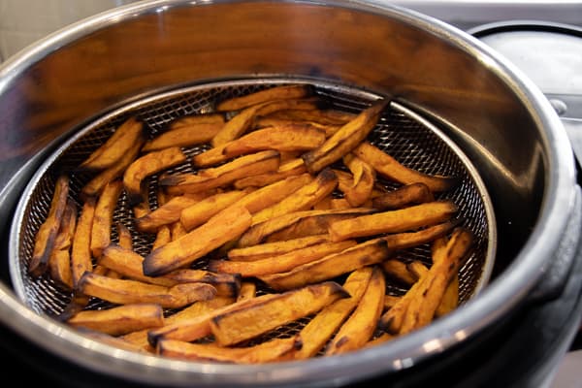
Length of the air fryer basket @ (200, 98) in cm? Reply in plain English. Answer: Lengthwise, the air fryer basket @ (200, 98) comes in at around 21.2 cm.
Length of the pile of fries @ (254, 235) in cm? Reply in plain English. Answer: Lengthwise, the pile of fries @ (254, 235) comes in at around 18.4 cm.
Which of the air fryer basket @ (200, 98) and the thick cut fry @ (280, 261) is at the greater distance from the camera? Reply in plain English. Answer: Ranking the air fryer basket @ (200, 98) and the thick cut fry @ (280, 261) by depth, the farther comes out as the air fryer basket.
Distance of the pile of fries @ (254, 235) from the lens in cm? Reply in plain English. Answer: The photo places the pile of fries @ (254, 235) at a depth of 42.7 cm.
